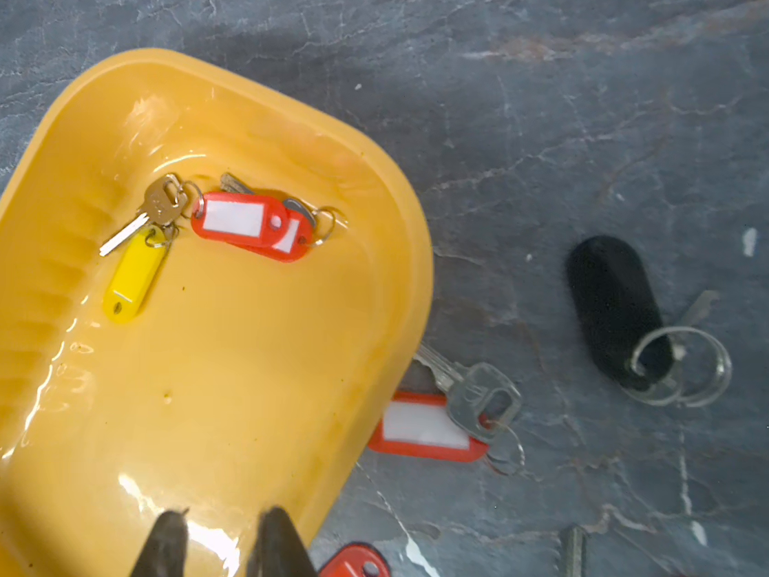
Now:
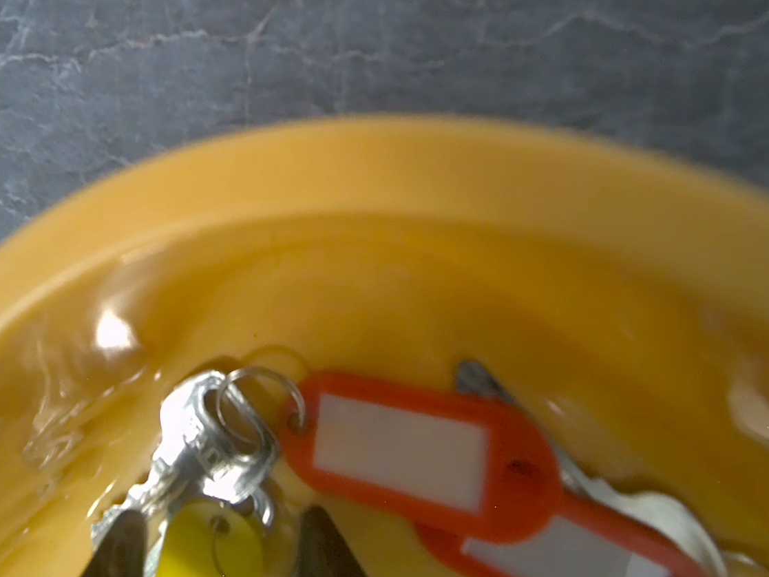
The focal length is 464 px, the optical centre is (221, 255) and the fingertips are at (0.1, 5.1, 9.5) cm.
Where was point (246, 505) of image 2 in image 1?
[164, 227]
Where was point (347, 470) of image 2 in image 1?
[214, 228]
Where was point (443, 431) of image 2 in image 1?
[249, 207]
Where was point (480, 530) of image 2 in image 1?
[258, 242]
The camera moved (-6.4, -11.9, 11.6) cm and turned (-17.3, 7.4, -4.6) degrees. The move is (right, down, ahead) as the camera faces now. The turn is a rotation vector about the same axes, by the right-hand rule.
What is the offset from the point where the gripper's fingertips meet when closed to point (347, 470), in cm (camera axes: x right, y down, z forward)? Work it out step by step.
Same point in image 1: (214, 228)
Lens distortion: small
With the camera's turn undone = (214, 228) rotated by (17.3, -7.4, 4.6) degrees = (159, 76)
Parallax in y = 76 - 470 = -394 px
Pixels from centre = 76 - 255 = -179 px
Depth = (focal length * move down - pixels from centre * move ahead) / parallax = (464 * (-11.9) - (-179) * 11.6) / (-394) = (-5521.6 - (-2076.4)) / (-394) = -3445.2 / (-394) = 8.7 cm
Right of the camera ≈ 2.4 cm
Down from the camera ≈ 3.8 cm
From the fingertips = (right, down, depth) - fingertips = (2.4, 3.8, 8.7) - (0.1, 5.1, 9.5) = (2.3, -1.3, -0.8) cm
If I closed now, would that point be between the fingertips? maybe
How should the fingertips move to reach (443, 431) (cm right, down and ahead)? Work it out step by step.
Same point in image 1: (249, 207)
Lens distortion: small
With the camera's turn undone = (249, 207) rotated by (17.3, -7.4, 4.6) degrees = (198, 56)
Parallax in y = 56 - 431 = -375 px
Pixels from centre = 56 - 255 = -199 px
Depth = (focal length * move down - pixels from centre * move ahead) / parallax = (464 * (-11.9) - (-199) * 11.6) / (-375) = (-5521.6 - (-2308.4)) / (-375) = -3213.2 / (-375) = 8.6 cm
Right of the camera ≈ 4.1 cm
Down from the camera ≈ 3.0 cm
From the fingertips = (right, down, depth) - fingertips = (4.1, 3.0, 8.6) - (0.1, 5.1, 9.5) = (4.0, -2.1, -0.9) cm
If I closed now, would that point be between the fingertips? no
